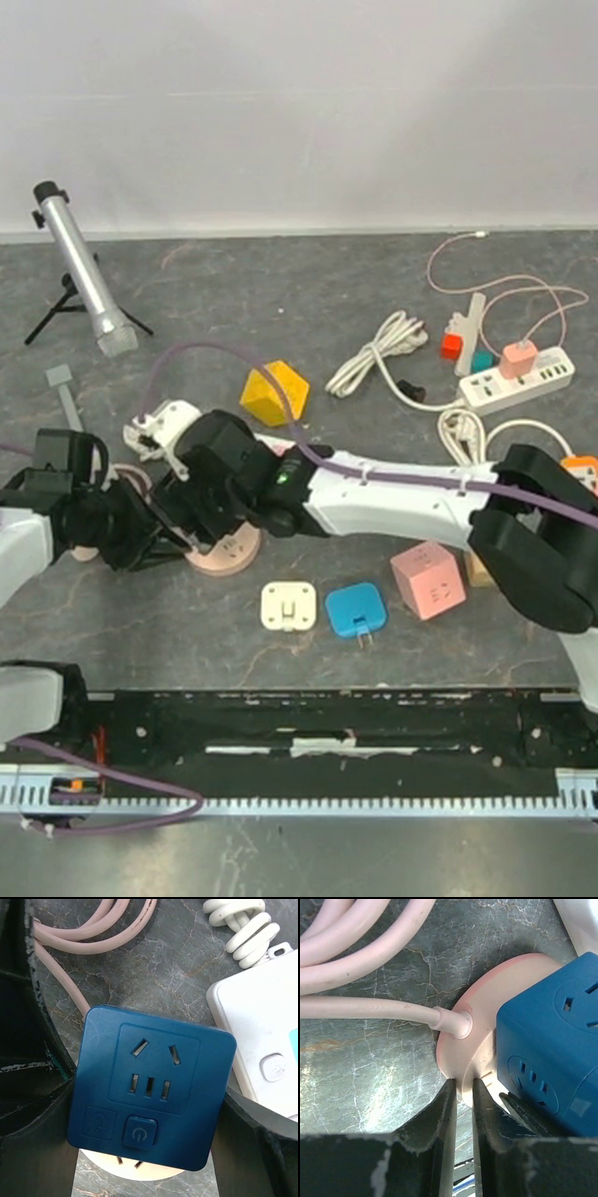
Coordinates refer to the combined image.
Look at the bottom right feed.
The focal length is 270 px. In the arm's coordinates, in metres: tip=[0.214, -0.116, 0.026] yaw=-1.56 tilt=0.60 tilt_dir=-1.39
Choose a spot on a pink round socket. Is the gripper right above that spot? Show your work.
Pink round socket: pixel (490, 998)
Spot straight below the gripper: (440, 1056)
Gap right in the image ~ 0.019 m
Gap up in the image ~ 0.045 m
Image right, in the arm's axes = (cos(yaw), sin(yaw)) = (cos(-1.56), sin(-1.56)) = (0.011, -1.000)
Image up, in the arm's axes = (-sin(yaw), cos(yaw)) = (1.000, 0.011)
Move = gap right * image right + gap up * image up = 0.019 * (0.011, -1.000) + 0.045 * (1.000, 0.011) = (0.045, -0.019) m
Goal = tip + move = (0.214, -0.116) + (0.045, -0.019) = (0.259, -0.135) m
Distance to move = sqrt(0.045**2 + (-0.019)**2) = 0.049 m
Lined up (within 0.02 m)? 0.049 >= 0.02, so no
